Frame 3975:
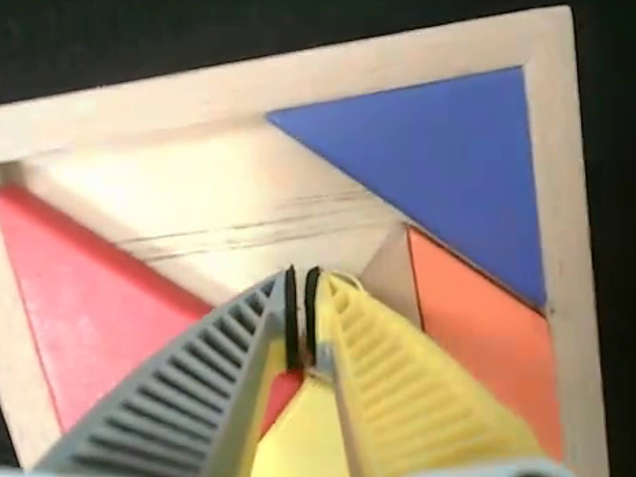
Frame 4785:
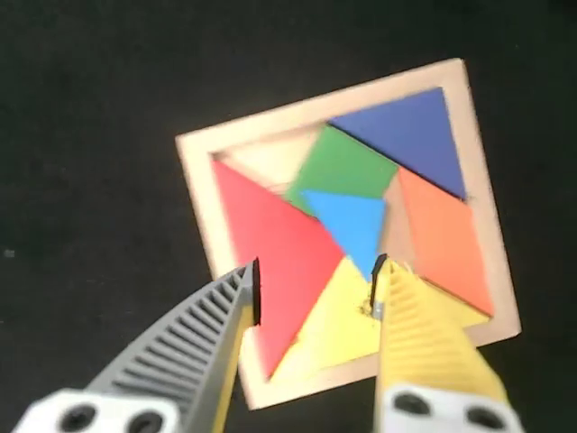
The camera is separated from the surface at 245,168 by 17.4 cm.
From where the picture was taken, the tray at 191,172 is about 17.0 cm away.
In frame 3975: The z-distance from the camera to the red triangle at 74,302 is 12.5 cm.
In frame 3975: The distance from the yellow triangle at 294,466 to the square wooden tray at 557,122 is 8.9 cm.
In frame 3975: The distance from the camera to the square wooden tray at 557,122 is 12.0 cm.
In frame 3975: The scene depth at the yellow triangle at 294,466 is 13.7 cm.
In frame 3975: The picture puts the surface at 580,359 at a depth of 13.5 cm.
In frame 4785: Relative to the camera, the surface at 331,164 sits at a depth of 17.2 cm.
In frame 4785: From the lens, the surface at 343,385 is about 18.4 cm away.
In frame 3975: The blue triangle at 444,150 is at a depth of 12.0 cm.
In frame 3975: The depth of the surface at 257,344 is 10.5 cm.
